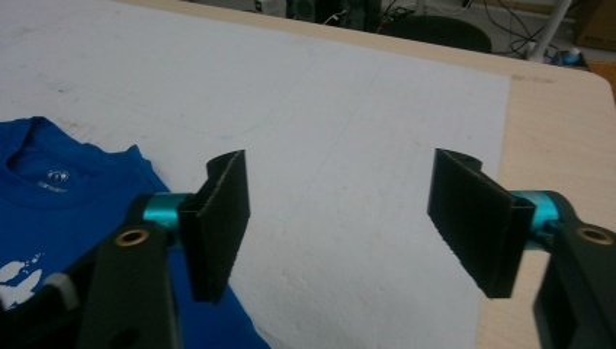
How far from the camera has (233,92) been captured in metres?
0.32

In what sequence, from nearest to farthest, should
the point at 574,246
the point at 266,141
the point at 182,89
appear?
the point at 574,246
the point at 266,141
the point at 182,89

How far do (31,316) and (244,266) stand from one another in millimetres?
137

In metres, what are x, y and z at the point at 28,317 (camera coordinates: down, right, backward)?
(0.027, -0.053, -0.059)

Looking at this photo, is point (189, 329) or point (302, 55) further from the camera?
point (302, 55)

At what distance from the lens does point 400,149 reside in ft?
0.84

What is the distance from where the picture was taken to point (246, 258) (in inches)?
7.72

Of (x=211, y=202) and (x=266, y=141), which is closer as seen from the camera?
(x=211, y=202)

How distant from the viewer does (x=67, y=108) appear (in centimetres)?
31.3

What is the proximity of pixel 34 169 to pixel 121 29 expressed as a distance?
275 millimetres

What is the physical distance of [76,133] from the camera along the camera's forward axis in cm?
28.6

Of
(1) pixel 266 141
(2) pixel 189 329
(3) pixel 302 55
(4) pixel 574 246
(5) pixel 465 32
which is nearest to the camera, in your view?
(4) pixel 574 246

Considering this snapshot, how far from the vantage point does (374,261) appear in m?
0.19

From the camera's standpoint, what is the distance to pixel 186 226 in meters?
0.07

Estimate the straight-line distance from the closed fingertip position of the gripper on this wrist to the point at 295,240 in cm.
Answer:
9.9

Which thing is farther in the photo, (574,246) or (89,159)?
(89,159)

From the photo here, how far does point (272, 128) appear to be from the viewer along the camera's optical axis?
0.28 metres

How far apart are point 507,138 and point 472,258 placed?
22.0cm

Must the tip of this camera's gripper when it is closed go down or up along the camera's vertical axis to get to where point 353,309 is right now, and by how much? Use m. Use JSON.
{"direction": "down", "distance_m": 0.068}

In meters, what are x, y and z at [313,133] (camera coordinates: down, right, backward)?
(-0.035, 0.005, -0.272)

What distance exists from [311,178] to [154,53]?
0.28 meters

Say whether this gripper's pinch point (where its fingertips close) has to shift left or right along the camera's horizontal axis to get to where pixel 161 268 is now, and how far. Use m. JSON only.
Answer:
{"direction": "left", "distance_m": 0.036}

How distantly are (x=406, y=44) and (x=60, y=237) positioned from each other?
0.39 m

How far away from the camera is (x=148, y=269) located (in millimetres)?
59

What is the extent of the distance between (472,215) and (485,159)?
7.38 inches

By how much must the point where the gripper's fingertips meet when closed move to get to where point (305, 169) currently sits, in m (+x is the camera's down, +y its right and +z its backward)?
(-0.010, -0.010, -0.132)

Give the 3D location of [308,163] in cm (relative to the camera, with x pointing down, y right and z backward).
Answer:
(-0.8, 0.1, -24.9)
